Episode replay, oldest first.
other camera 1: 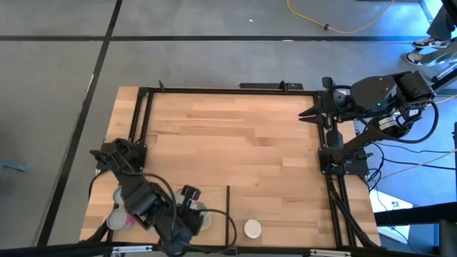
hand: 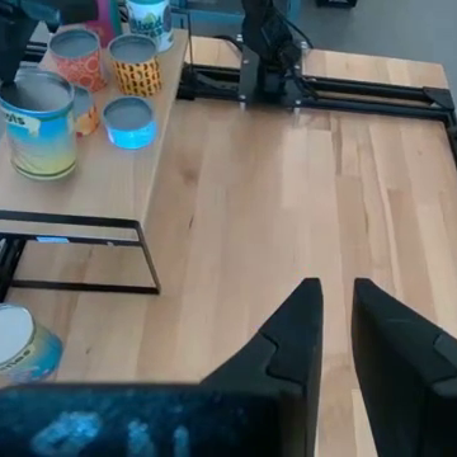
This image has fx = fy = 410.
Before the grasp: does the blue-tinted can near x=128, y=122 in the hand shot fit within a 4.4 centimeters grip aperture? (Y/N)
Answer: N
